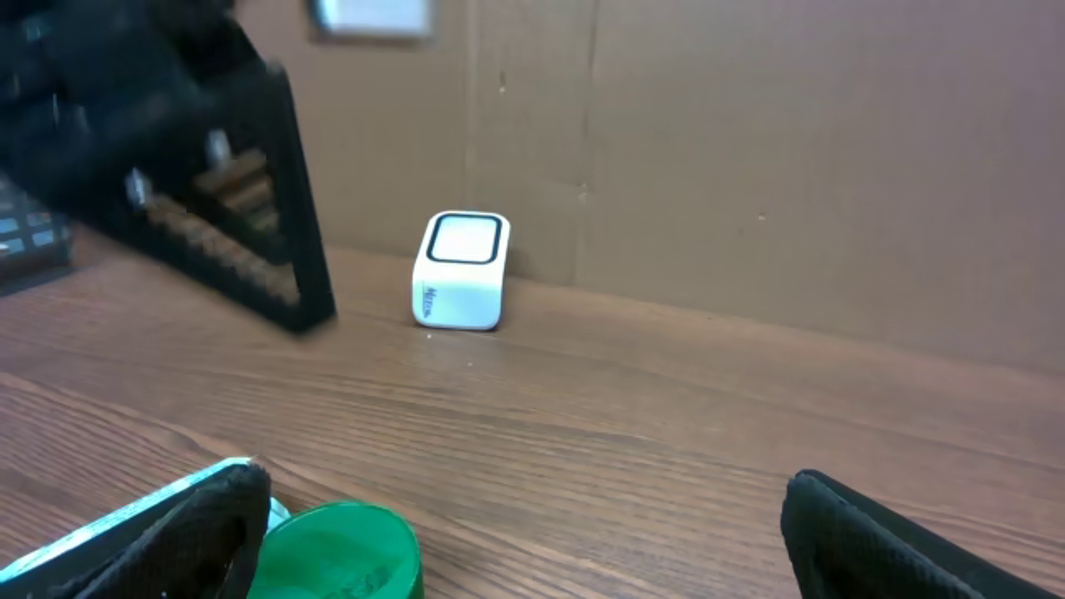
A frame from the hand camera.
Question: If the camera had to dodge the jar, which way should it dodge, left or right? Return JSON.
Answer: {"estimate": "right"}

Question: A puck slides from the jar horizontally toward the left border of the image. Will it go over the image's central vertical line? Return JSON.
Answer: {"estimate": "no"}

Question: Which would a lidar pulse from the camera bounce back from sooner: the scanner or the jar? Return JSON.
Answer: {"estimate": "the jar"}

